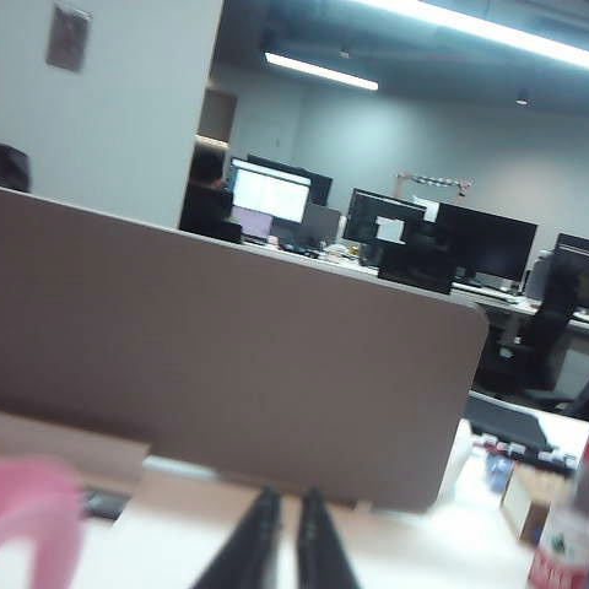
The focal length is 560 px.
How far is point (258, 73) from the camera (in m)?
5.974
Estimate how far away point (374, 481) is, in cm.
84.3
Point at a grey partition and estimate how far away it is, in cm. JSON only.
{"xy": [193, 356], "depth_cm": 78.6}
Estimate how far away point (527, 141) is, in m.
5.384
